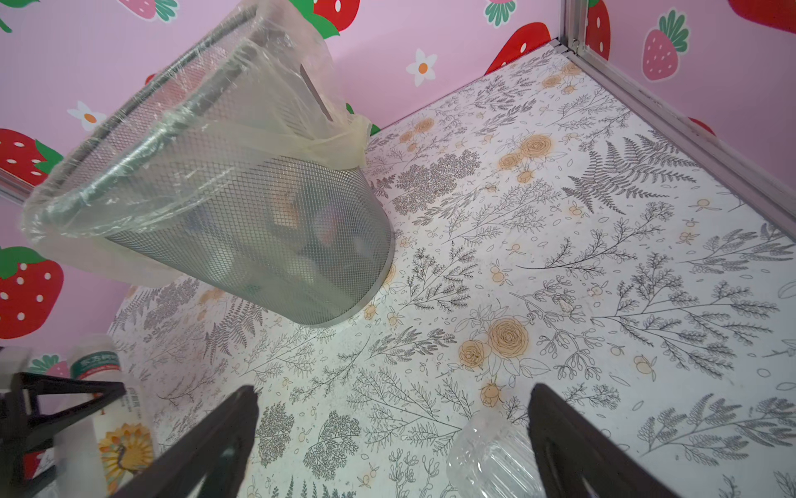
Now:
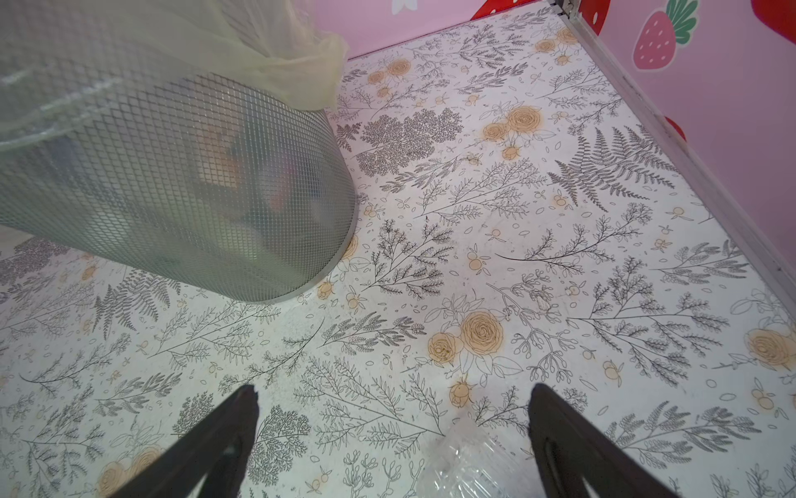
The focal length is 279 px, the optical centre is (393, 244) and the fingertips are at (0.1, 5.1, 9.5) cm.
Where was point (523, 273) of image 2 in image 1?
[544, 280]
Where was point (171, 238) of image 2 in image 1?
[257, 266]
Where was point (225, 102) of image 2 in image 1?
[288, 171]
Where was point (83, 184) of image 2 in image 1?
[212, 230]
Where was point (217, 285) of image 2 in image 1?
[287, 308]
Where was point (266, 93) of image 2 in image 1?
[314, 162]
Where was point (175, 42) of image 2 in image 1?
[260, 143]
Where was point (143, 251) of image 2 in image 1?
[241, 278]
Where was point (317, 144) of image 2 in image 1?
[353, 192]
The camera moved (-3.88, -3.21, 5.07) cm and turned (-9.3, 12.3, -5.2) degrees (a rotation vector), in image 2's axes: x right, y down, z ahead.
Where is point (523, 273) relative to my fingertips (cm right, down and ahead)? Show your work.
Match in image 1: (544, 280)
Lens distortion: small
With the camera's turn undone = (544, 280) rotated by (9.3, -12.3, 5.2) degrees = (471, 243)
Disparity in x = 471 - 523 = -52 px
Pixels from centre = 471 - 393 = 78 px
Depth = (focal length × move right - pixels from centre × move ahead) / disparity = (279 × (-3.88) - 78 × 5.07) / (-52) = (-1082.52 - 395.46) / (-52) = -1477.98 / (-52) = 28.4 cm
Right of the camera ≈ 13.3 cm
Down from the camera ≈ 2.8 cm
Offset = (right, down, depth) - fingertips = (13.3, 2.8, 28.4) - (0.1, 5.1, 9.5) = (13.2, -2.3, 18.9) cm
Between the fingers? no
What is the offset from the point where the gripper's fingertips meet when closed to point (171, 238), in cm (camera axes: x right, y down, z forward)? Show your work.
Match in image 1: (257, 266)
Lens distortion: small, but non-square pixels can throw off triangulation
Depth by eye ≈ 18.0 cm
Right of the camera = (x - centre x) × depth / focal length = (171 - 393) × 18.0 / 279 = -14.3 cm
Down from the camera = (y - centre y) × depth / focal length = (238 - 244) × 18.0 / 279 = -0.4 cm
Offset = (right, down, depth) - fingertips = (-14.3, -0.4, 18.0) - (0.1, 5.1, 9.5) = (-14.4, -5.5, 8.5) cm
Between the fingers? no
